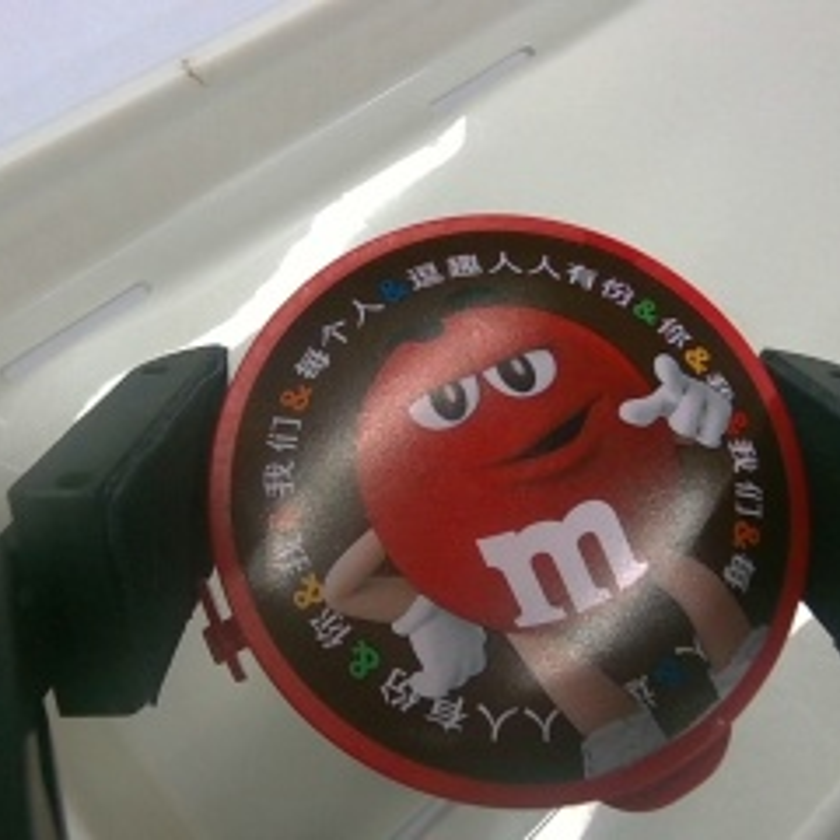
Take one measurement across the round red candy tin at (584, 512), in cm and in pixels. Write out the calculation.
True span ~ 6.3 cm
Edge pixels: (215, 512), (806, 512)
Span in pixels = 806 - 215 = 591 px
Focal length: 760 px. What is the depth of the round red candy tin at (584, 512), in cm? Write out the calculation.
Distance from the camera = focal length * true span / span in pixels = 760 * 6.3 / 591 = 8.1 cm
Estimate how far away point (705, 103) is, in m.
0.206
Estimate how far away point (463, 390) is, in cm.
8.1
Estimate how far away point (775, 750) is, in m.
0.153
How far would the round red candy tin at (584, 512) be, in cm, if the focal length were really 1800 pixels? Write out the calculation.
Distance from the camera = focal length * true span / span in pixels = 1800 * 6.3 / 591 = 19.2 cm
